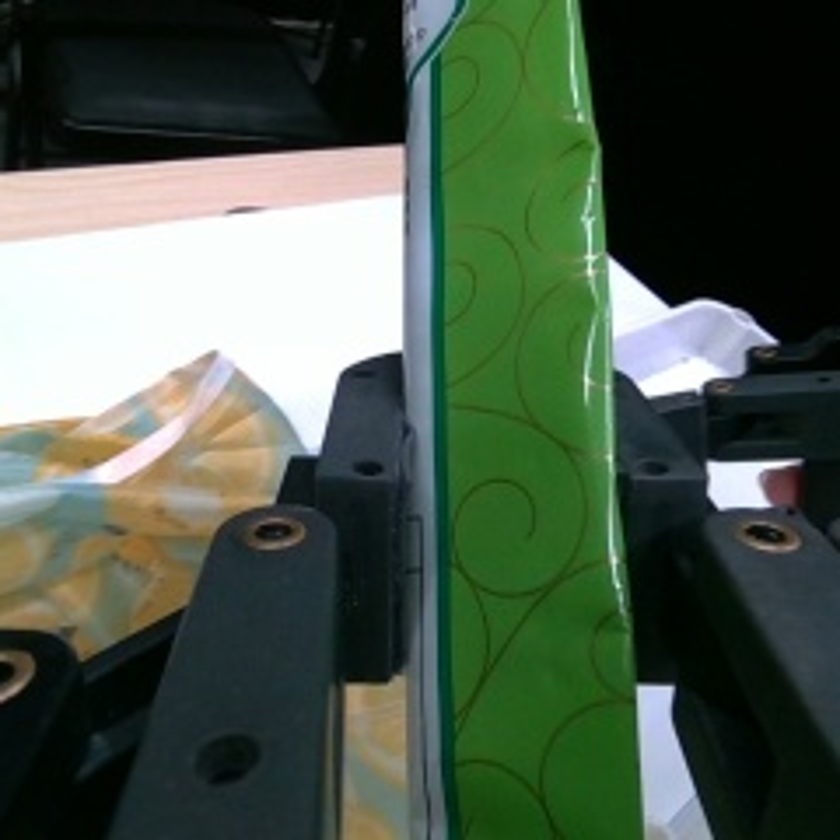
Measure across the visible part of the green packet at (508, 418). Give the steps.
Actual span ≈ 2.1 cm
Endpoints: (415, 423), (611, 413)
Span in the image = √((611 - 415)² + (423 - 413)²) = 196 px
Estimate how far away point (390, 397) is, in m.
0.10
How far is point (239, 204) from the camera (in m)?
0.49
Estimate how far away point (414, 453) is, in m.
0.09
